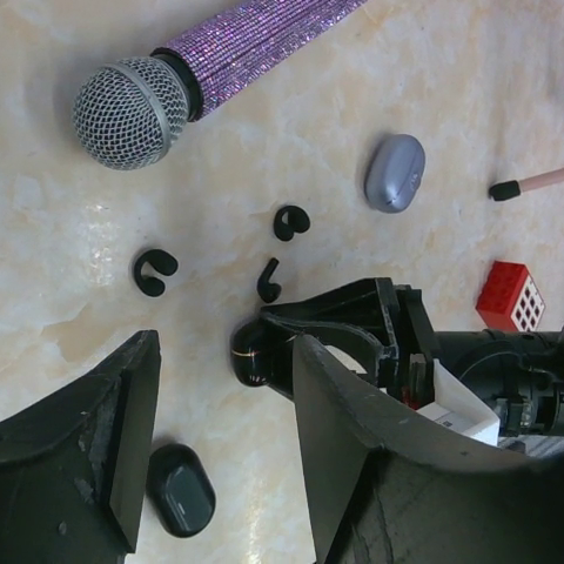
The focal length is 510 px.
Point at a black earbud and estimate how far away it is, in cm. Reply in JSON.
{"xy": [153, 257], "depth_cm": 28.7}
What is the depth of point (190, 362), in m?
0.33
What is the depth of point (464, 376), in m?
0.26
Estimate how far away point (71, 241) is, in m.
0.26
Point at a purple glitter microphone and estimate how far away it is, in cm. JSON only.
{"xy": [153, 93], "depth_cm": 22.7}
